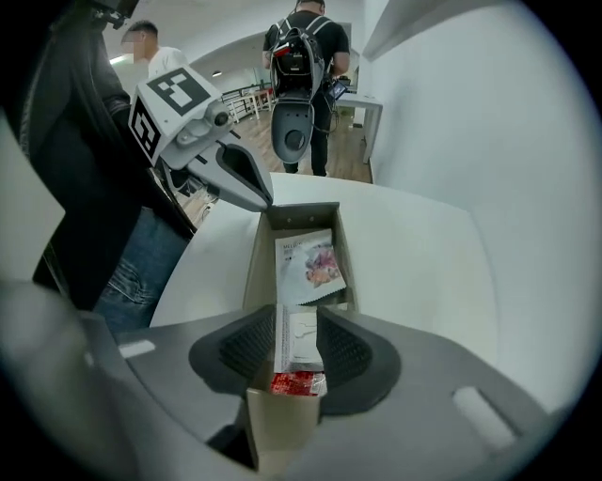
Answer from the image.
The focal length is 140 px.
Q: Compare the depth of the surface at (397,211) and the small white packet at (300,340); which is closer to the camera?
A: small white packet at (300,340)
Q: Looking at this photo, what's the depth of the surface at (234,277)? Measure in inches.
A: 7.9
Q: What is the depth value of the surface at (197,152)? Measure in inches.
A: 4.7
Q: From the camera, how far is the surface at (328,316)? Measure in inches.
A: 3.5
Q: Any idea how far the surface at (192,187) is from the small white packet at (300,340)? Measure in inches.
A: 9.3
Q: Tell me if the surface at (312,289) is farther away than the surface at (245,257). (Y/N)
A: N
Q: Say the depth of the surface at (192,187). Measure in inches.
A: 6.6
